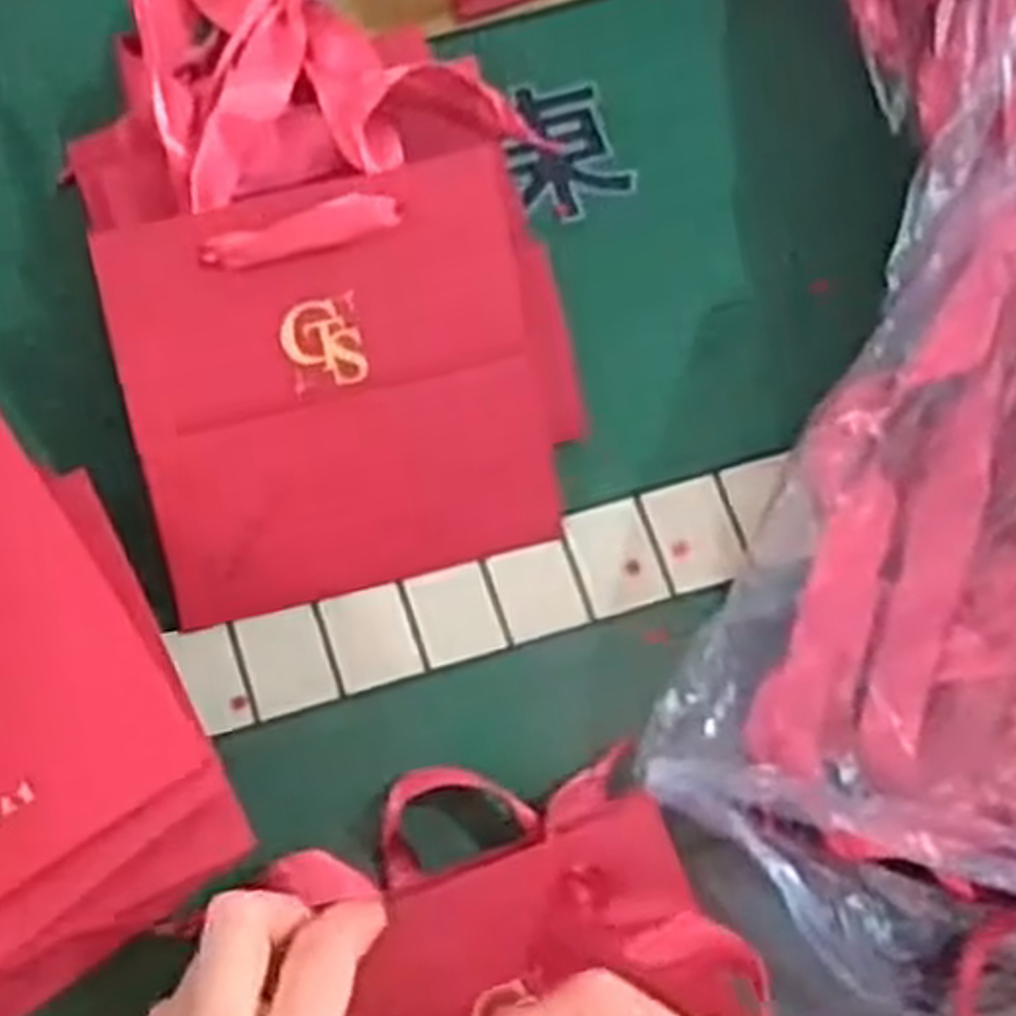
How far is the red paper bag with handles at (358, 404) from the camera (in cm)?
47.7
